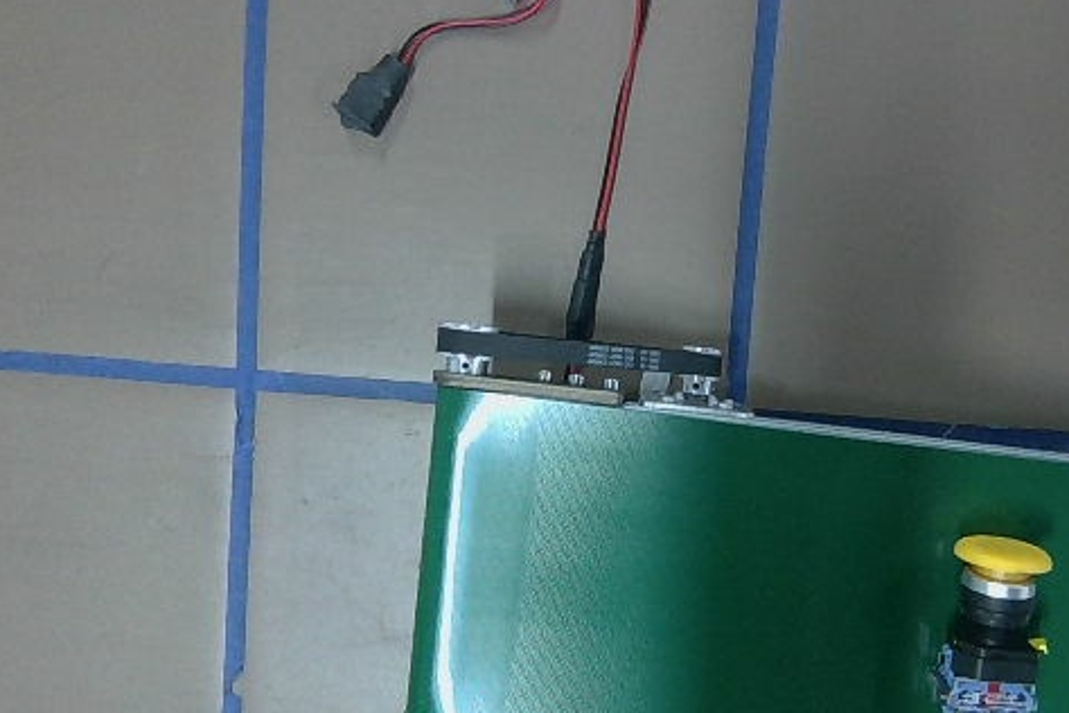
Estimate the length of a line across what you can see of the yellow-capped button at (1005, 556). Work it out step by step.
Physical size ≈ 3.8 cm
Endpoints: (957, 556), (1049, 556)
Size in the image = 1049 − 957 = 92 px
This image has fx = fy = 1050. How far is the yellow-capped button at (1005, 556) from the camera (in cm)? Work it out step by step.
Distance = focal length × physical size ÷ size in the image = 1050 × 3.8 ÷ 92 = 43.4 cm
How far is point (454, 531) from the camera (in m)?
0.44
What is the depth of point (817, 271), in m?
0.51
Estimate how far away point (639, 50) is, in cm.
49.5
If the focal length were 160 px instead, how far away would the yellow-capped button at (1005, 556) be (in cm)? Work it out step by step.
Distance = focal length × physical size ÷ size in the image = 160 × 3.8 ÷ 92 = 6.6 cm
